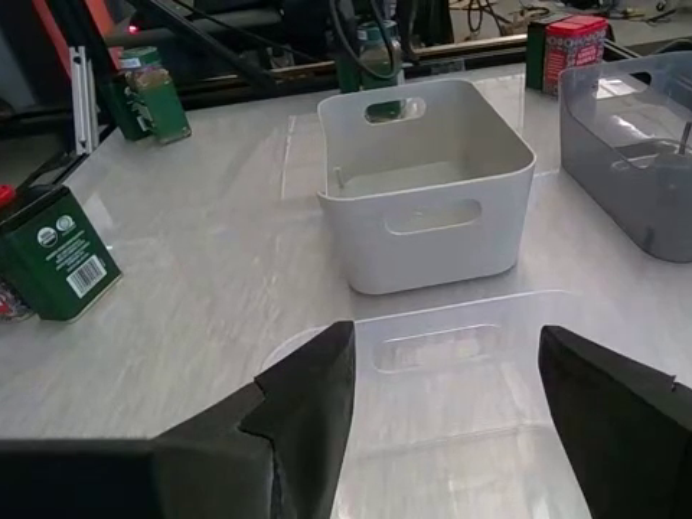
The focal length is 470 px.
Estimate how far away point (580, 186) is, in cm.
42.2
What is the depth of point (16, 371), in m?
0.306
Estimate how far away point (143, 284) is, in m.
0.369
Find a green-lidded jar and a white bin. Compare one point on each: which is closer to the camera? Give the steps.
Green-lidded jar: pixel (36, 238), depth ≈ 31.0 cm
White bin: pixel (424, 199), depth ≈ 27.6 cm
Compare the depths: 27.6 < 31.0
Closer: white bin
